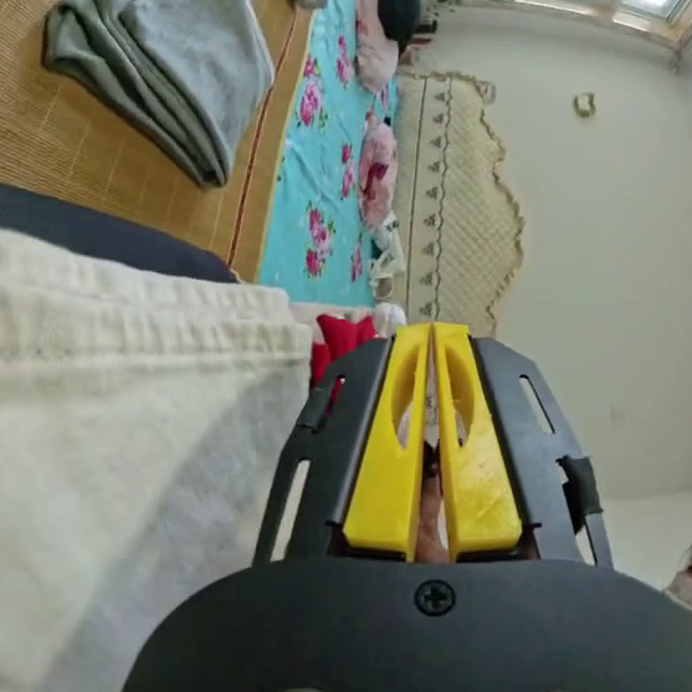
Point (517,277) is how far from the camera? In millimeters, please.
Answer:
about 1432 millimeters
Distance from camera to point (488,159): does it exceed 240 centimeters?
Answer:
no
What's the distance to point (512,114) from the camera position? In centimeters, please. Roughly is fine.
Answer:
about 134 centimeters
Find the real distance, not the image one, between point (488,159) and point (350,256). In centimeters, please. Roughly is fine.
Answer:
about 85 centimeters
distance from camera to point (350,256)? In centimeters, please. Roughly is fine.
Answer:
about 112 centimeters
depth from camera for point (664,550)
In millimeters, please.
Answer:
about 933 millimeters
